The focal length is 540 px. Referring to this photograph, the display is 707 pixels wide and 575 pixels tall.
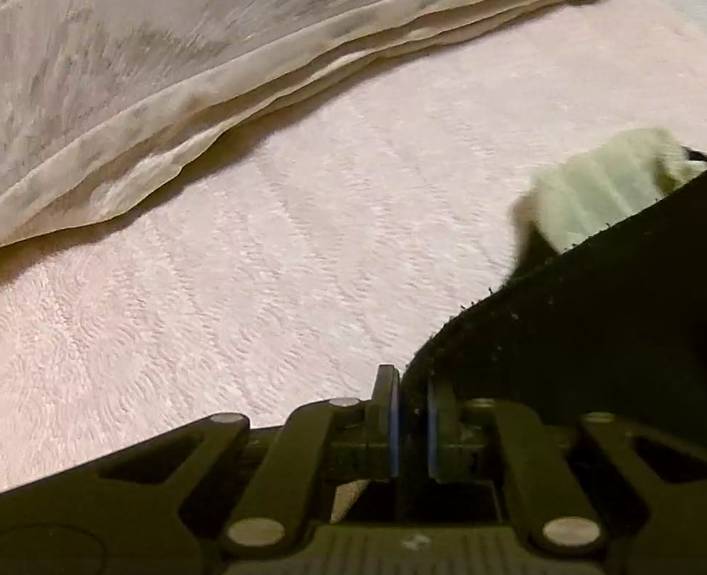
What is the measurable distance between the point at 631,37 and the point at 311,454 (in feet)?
1.351

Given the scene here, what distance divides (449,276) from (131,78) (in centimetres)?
18.6

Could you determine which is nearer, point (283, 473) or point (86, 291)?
point (283, 473)

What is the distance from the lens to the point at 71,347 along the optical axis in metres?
0.253

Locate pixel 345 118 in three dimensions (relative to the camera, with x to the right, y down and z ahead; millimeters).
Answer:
(-6, -100, 314)

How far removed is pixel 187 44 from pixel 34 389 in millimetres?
187

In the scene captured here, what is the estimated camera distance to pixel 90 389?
0.806 ft

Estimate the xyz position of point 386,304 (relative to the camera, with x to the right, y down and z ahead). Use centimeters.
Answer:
(1.6, 0.8, 27.1)

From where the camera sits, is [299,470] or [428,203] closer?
[299,470]

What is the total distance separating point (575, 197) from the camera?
0.871 ft

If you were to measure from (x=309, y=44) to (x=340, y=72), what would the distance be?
0.148ft

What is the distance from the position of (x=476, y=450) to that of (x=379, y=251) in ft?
0.629

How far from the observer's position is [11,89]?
198 mm

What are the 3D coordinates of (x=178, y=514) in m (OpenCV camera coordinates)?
(-0.025, 0.031, 0.068)

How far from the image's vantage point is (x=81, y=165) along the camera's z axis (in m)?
0.229

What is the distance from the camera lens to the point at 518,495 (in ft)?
0.229

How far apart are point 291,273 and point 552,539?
0.749 feet

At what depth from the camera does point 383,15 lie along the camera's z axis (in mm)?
275

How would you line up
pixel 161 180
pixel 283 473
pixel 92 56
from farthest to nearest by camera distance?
1. pixel 161 180
2. pixel 92 56
3. pixel 283 473

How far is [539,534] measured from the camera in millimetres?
60

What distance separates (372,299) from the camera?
0.892ft

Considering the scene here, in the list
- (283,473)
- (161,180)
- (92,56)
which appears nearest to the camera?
(283,473)

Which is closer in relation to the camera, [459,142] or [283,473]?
[283,473]
